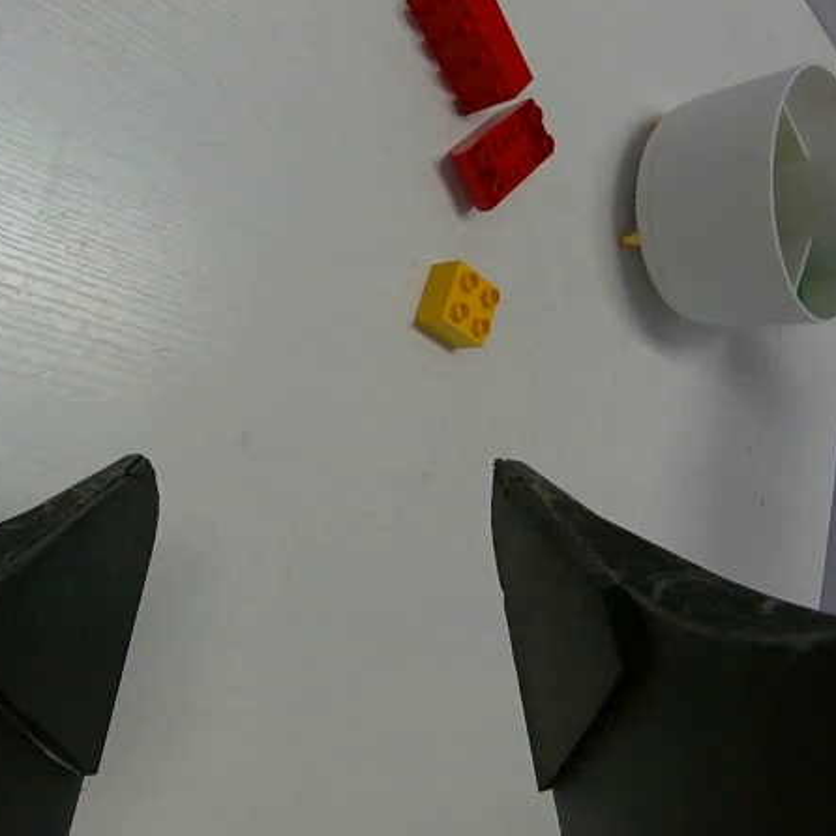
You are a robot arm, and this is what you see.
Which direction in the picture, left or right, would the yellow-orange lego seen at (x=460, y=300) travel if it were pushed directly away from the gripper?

Right.

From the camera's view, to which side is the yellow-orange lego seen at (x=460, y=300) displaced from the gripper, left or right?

Right.

